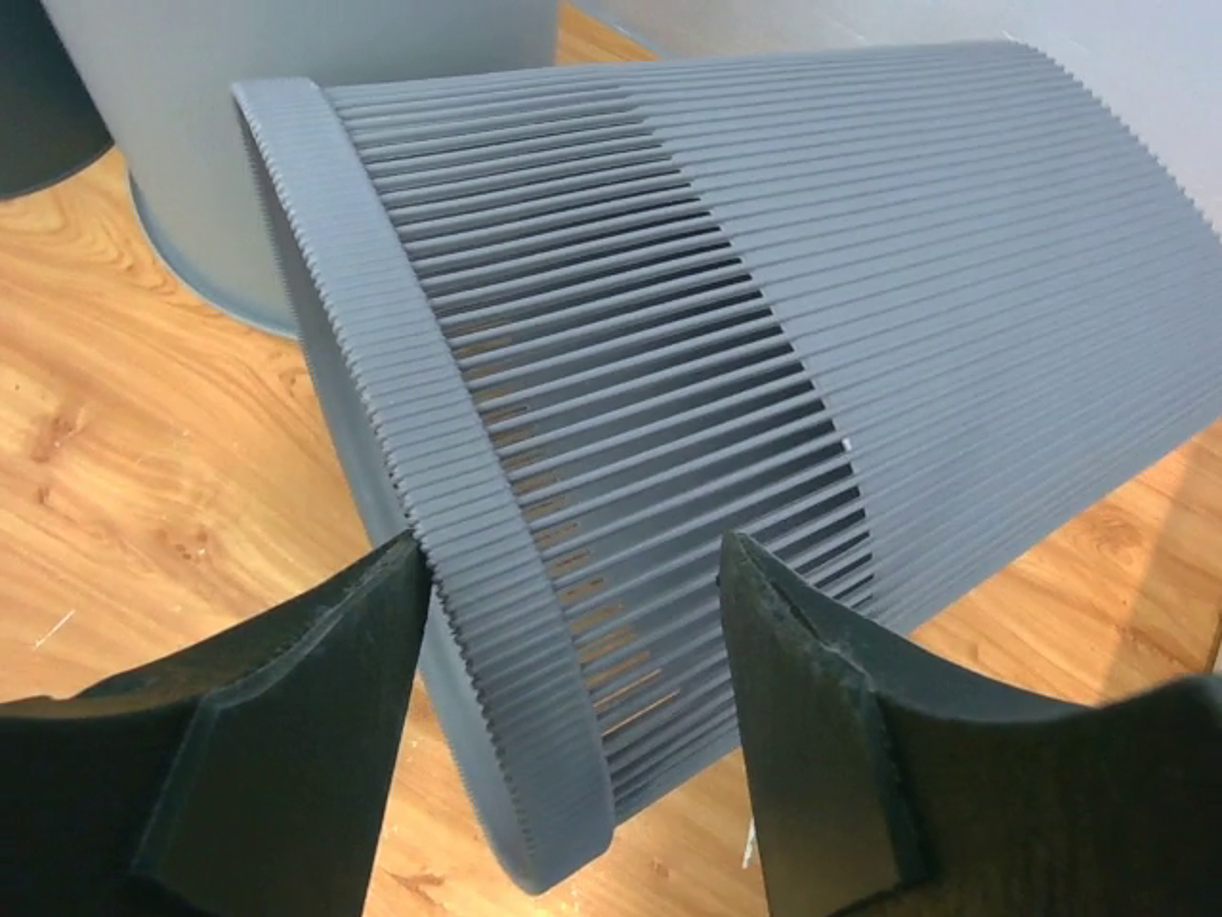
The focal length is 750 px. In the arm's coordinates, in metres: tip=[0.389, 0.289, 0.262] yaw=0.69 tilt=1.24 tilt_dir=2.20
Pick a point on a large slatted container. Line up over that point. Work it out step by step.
Large slatted container: pixel (867, 310)
Where the gripper would land: (573, 551)
Error right in the picture ~ 0.077 m
Error up in the picture ~ 0.070 m
Picture right, in the arm's axes = (cos(yaw), sin(yaw)) = (cos(0.69), sin(0.69)) = (0.771, 0.637)
Picture up, in the arm's axes = (-sin(yaw), cos(yaw)) = (-0.637, 0.771)
Move = error right * picture right + error up * picture up = 0.077 * (0.771, 0.637) + 0.070 * (-0.637, 0.771) = (0.015, 0.103) m
Goal = tip + move = (0.389, 0.289) + (0.015, 0.103) = (0.404, 0.392) m
Distance to move = sqrt(0.015**2 + 0.103**2) = 0.104 m
Lined up before moving (within 0.02 m)? 0.104 >= 0.02, so no
